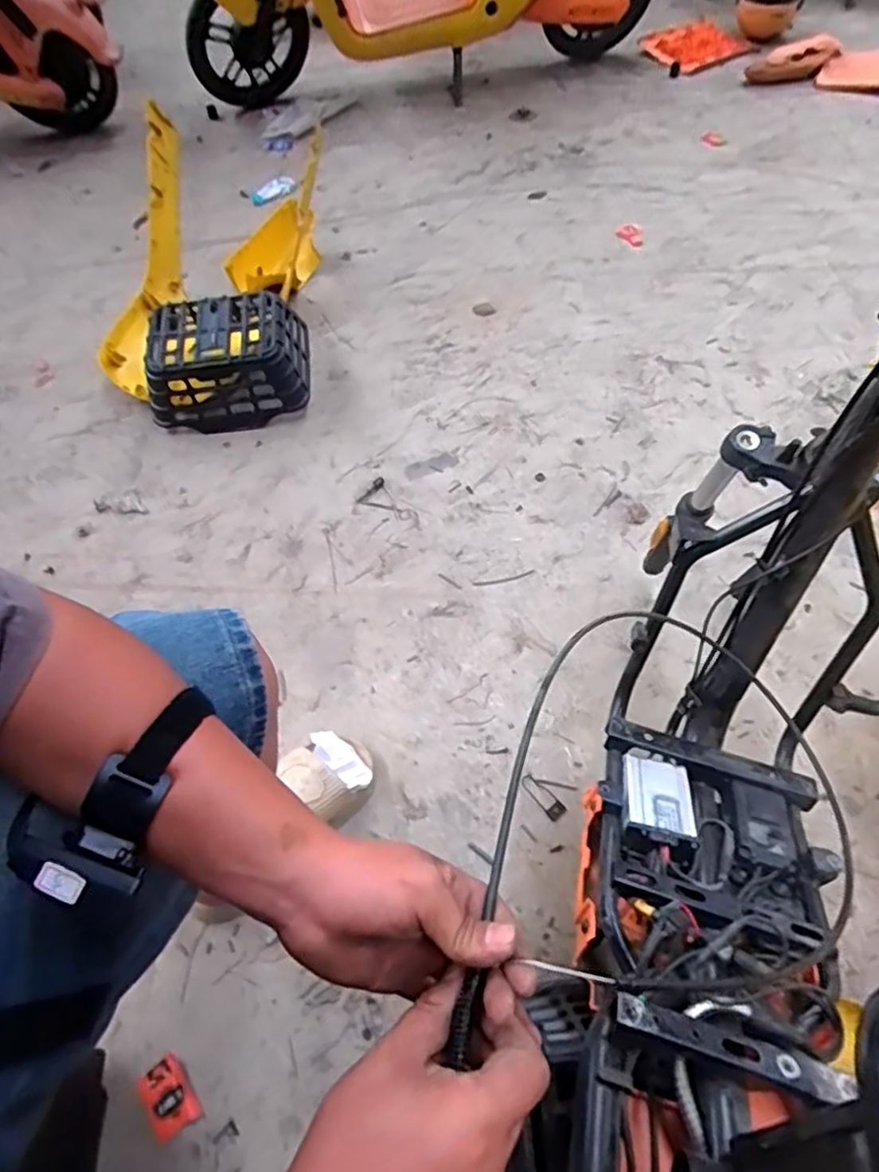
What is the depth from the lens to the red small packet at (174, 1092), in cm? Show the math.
Opposite edges: (153, 1065), (181, 1132)
Actual size across the view: about 7.9 cm
Size in the image = sqrt((181 - 153)^2 + (1132 - 1065)^2) = 73 px
Focal length: about 640 px
Distance from the camera = focal length * actual size / size in the image = 640 * 7.9 / 73 = 69.3 cm
